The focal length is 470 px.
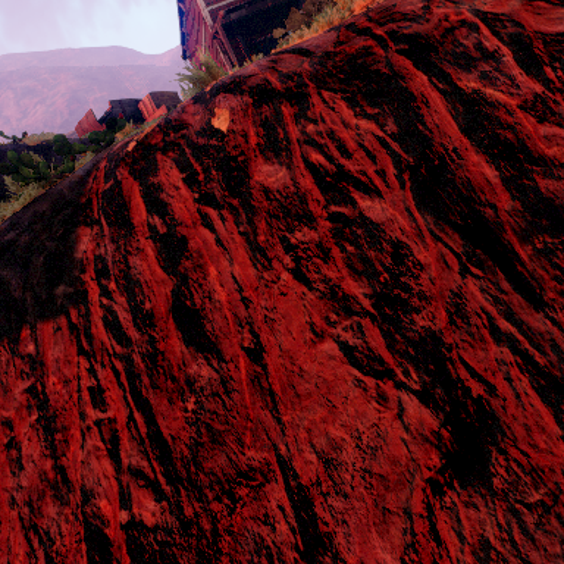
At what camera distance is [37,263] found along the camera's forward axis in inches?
126

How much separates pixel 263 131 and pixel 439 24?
1.07 metres

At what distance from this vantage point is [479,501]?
1859 millimetres

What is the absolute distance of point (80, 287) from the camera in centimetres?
291

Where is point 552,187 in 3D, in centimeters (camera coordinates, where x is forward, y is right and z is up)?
(211, 120, 42)

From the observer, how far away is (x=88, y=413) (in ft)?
8.41

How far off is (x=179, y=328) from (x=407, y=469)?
1.33 m

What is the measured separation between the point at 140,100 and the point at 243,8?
523 cm

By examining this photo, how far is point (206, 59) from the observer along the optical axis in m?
4.49

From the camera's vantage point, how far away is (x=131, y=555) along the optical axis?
2208 mm

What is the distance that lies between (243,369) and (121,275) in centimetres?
103

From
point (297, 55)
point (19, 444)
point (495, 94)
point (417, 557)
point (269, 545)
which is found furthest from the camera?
point (297, 55)

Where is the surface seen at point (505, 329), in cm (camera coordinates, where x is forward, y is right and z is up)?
(201, 96, -21)

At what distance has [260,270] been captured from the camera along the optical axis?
2444mm

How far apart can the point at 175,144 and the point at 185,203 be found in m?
0.56

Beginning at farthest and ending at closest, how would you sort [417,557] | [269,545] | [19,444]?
[19,444], [269,545], [417,557]

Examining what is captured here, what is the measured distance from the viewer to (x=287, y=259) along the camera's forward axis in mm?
2410

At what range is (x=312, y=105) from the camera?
2.61 m

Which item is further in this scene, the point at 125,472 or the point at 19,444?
the point at 19,444

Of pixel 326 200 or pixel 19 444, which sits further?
pixel 19 444

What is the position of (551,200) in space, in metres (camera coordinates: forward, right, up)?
(2.11, 1.20, 0.36)

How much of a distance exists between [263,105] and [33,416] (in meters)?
2.28
